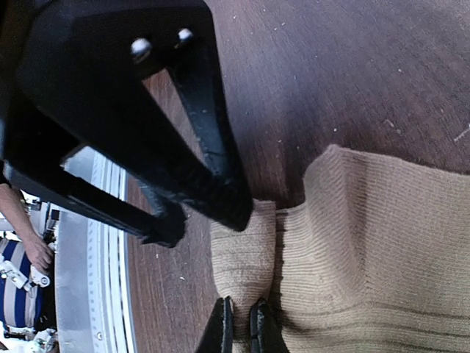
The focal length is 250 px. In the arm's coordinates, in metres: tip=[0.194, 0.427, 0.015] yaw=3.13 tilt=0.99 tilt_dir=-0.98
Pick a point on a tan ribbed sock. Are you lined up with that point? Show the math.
Tan ribbed sock: at (372, 261)
Where the gripper would land if lowered straight down: (254, 305)
Error right in the picture ≈ 0.052 m
Error up in the picture ≈ 0.016 m
Picture right, in the arm's axes = (cos(yaw), sin(yaw)) = (cos(3.13), sin(3.13)) = (-1.000, 0.012)
Picture up, in the arm's axes = (-sin(yaw), cos(yaw)) = (-0.012, -1.000)
Move = error right * picture right + error up * picture up = 0.052 * (-1.000, 0.012) + 0.016 * (-0.012, -1.000) = (-0.052, -0.015) m
New position = tip + move = (0.194, 0.427) + (-0.052, -0.015) = (0.142, 0.412) m
Length of the move = sqrt((-0.052)^2 + (-0.015)^2) = 0.054 m
Lined up (within 0.02 m)? 0.054 >= 0.02, so no
